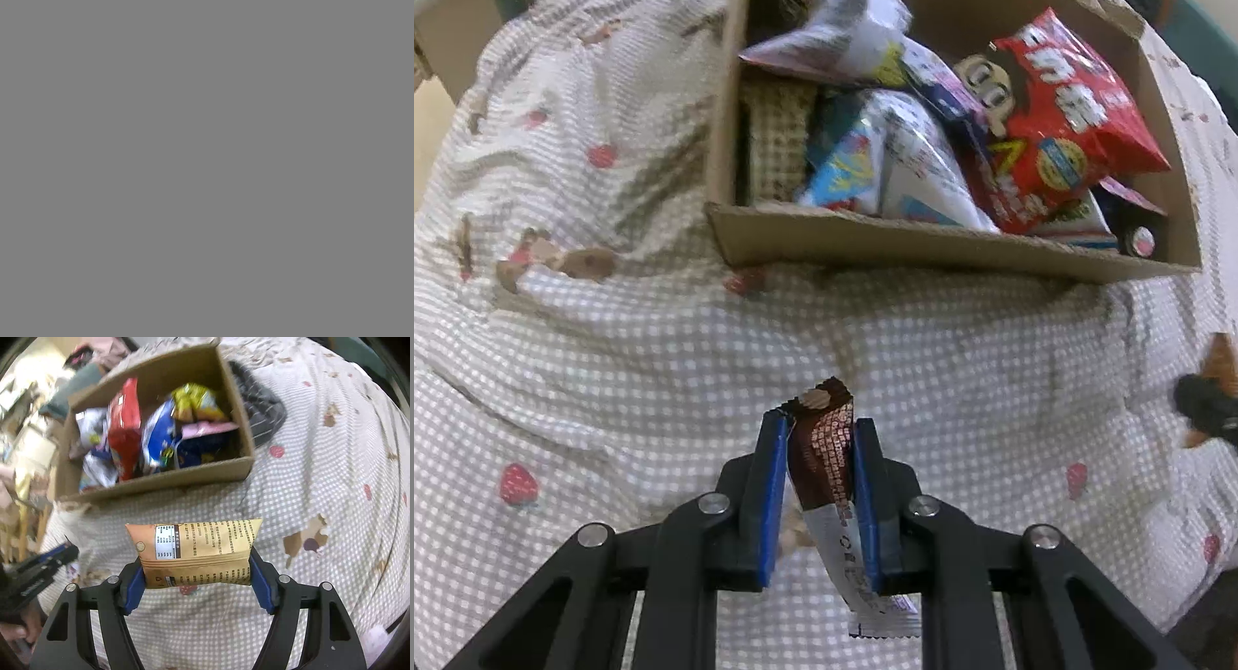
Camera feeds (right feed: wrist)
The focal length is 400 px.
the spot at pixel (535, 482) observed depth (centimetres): 14.9
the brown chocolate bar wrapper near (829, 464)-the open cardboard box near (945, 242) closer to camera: brown chocolate bar wrapper
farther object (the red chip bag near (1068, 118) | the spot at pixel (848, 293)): spot at pixel (848, 293)
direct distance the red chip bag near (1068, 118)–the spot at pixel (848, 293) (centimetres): 13.2
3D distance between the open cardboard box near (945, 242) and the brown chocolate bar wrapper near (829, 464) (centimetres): 8.7
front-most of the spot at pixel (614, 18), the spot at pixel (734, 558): spot at pixel (734, 558)
